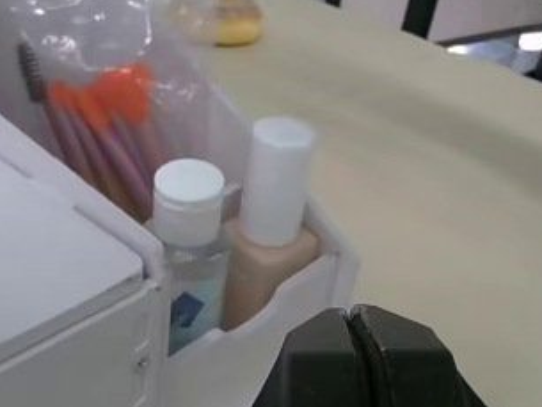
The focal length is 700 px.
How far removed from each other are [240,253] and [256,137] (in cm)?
4.5

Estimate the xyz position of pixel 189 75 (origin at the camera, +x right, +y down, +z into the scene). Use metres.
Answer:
(-0.033, -0.052, 0.291)

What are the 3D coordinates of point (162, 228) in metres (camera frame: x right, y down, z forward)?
(-0.034, 0.008, 0.223)

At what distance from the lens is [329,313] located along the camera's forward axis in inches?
3.72

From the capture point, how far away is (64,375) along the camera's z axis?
0.162 meters

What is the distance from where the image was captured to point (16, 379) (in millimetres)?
150

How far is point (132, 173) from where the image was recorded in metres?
0.305

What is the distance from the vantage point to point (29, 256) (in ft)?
0.574

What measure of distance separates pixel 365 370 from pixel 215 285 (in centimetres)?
16.7

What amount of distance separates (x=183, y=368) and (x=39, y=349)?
7.6cm

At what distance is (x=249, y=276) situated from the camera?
263 millimetres

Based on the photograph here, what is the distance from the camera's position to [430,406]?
0.221ft

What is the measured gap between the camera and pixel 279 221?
257mm

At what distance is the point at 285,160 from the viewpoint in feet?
0.796

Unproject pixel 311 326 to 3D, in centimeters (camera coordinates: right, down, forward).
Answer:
(0.5, 1.5, 8.7)

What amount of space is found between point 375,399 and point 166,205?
155 millimetres

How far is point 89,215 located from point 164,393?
6.2 cm
